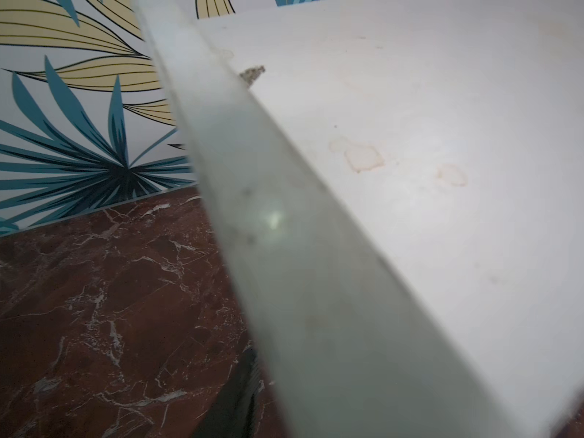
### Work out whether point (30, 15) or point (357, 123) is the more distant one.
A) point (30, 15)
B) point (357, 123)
A

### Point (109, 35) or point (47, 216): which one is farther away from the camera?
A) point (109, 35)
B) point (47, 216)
B

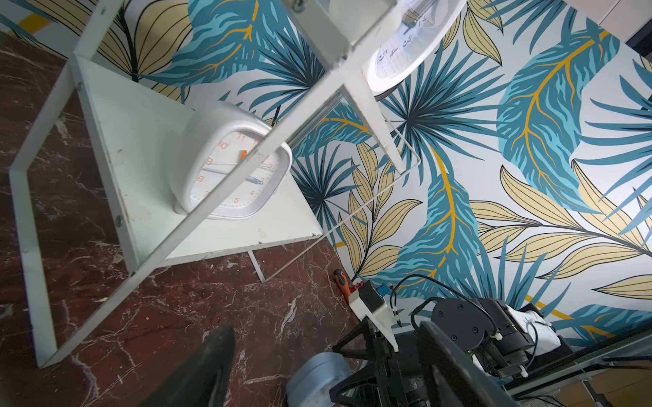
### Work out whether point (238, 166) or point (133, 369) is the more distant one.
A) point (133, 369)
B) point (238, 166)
A

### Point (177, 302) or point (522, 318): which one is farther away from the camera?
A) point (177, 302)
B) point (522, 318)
B

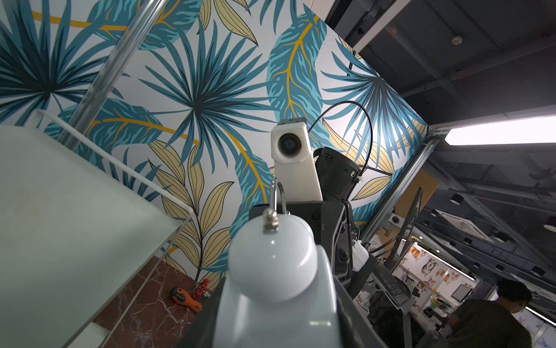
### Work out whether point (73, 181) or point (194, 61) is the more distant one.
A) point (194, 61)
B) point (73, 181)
A

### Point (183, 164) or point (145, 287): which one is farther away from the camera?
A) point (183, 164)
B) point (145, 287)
A

